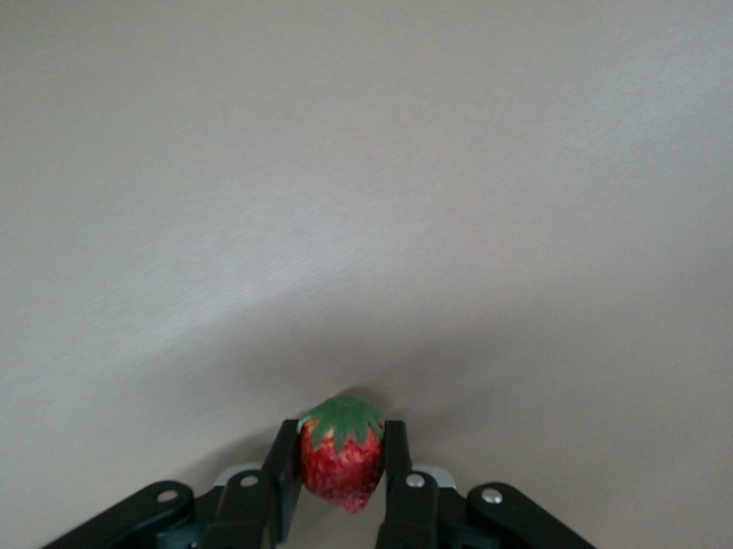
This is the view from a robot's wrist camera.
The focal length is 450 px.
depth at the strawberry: 0.131 meters
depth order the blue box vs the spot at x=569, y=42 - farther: Blue box not found
